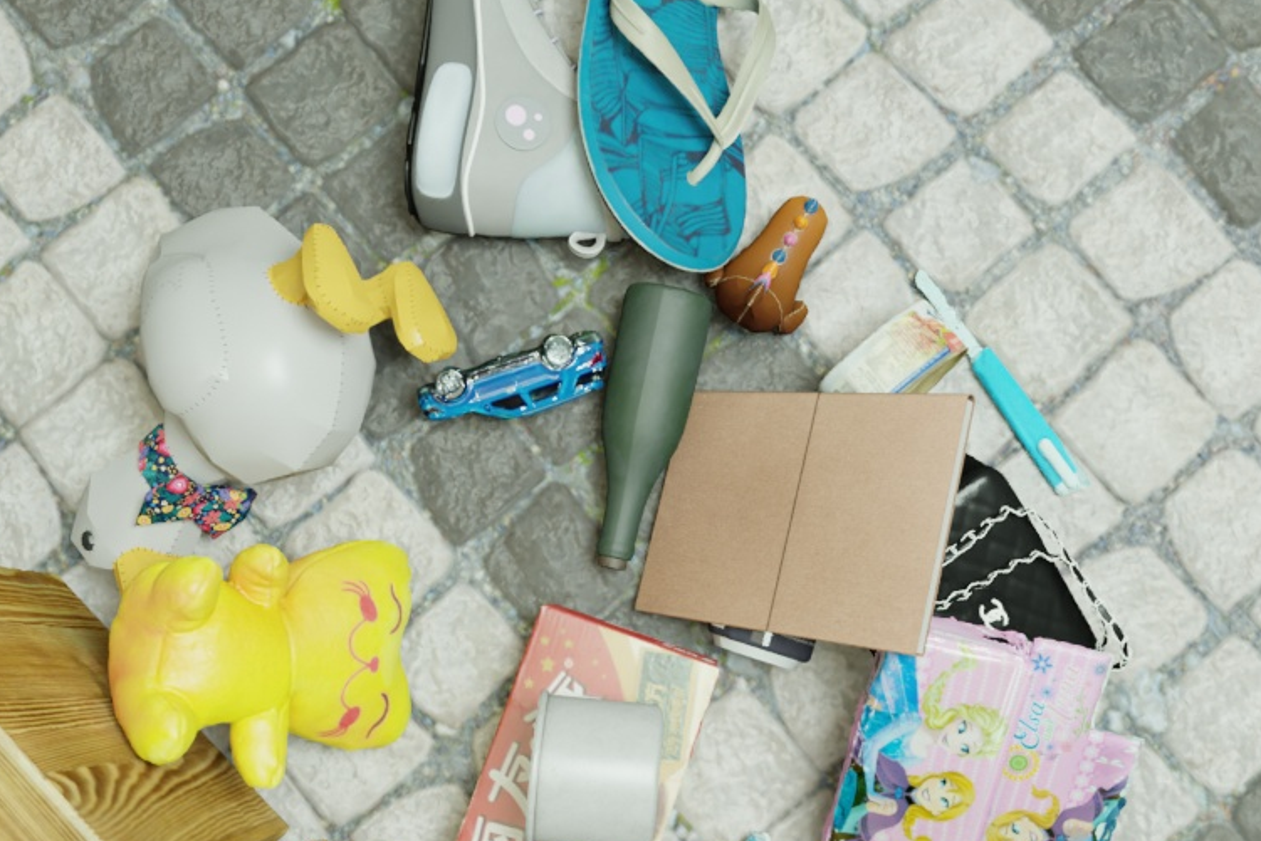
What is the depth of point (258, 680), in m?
0.837
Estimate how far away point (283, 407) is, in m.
0.850
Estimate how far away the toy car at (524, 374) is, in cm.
94.7
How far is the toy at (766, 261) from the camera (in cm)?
92.8
